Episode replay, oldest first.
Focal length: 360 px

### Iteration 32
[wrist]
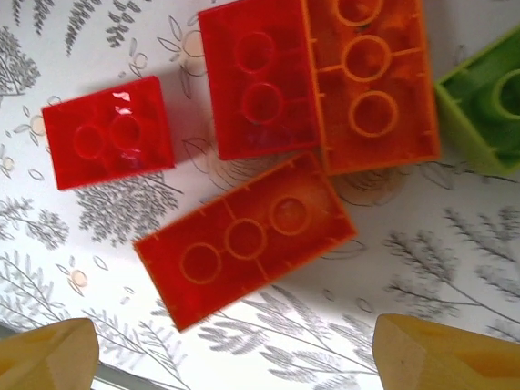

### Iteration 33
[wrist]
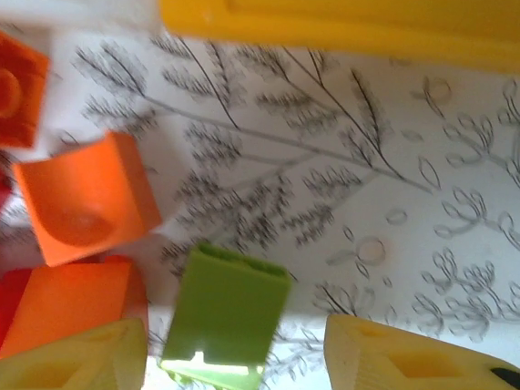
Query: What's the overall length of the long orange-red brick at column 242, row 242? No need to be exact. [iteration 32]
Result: 6 cm.

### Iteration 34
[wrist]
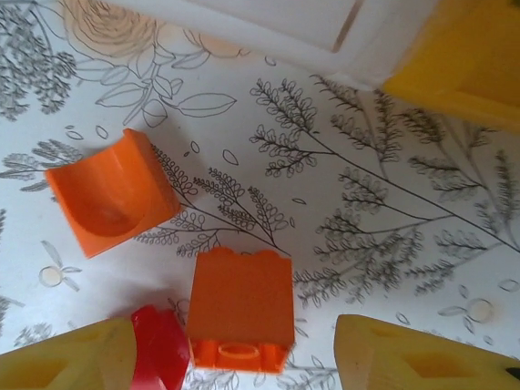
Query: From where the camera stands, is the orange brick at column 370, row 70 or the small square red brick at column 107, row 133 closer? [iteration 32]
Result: The orange brick.
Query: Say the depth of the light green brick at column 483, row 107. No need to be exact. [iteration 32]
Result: 10 cm.
